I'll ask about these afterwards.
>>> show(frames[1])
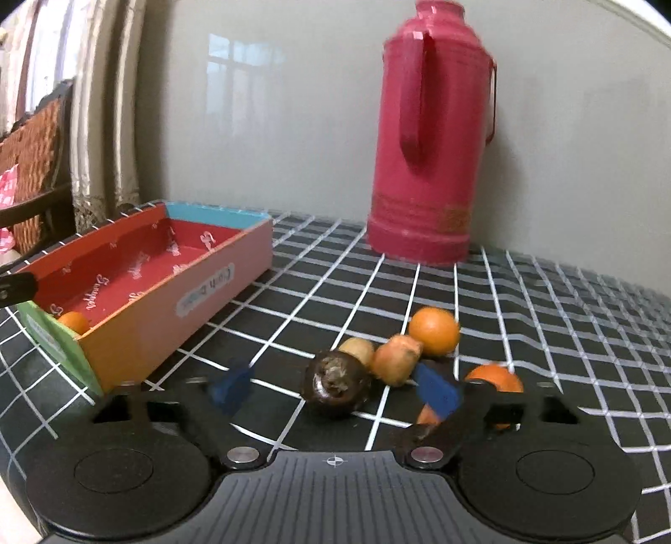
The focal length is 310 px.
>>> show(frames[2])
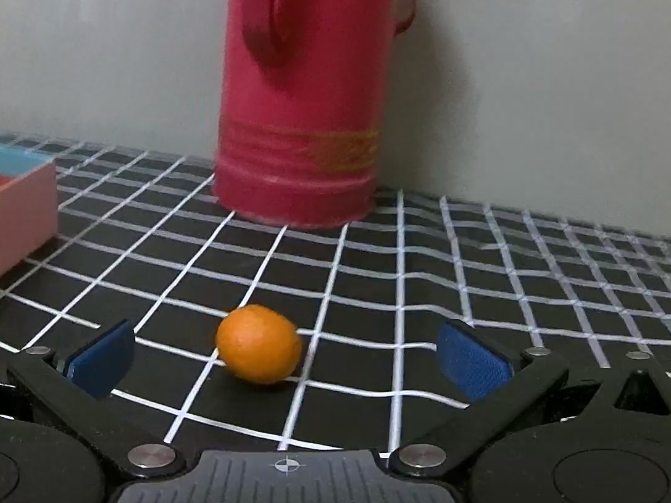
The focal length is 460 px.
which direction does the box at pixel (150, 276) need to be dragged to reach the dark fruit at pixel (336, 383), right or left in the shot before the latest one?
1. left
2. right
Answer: 2.
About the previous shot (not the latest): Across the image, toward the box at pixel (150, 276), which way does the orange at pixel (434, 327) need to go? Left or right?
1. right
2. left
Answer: 2.
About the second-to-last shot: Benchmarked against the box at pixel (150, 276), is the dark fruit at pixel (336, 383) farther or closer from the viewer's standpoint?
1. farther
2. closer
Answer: 2.
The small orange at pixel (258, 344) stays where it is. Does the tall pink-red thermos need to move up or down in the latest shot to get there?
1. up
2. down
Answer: 2.
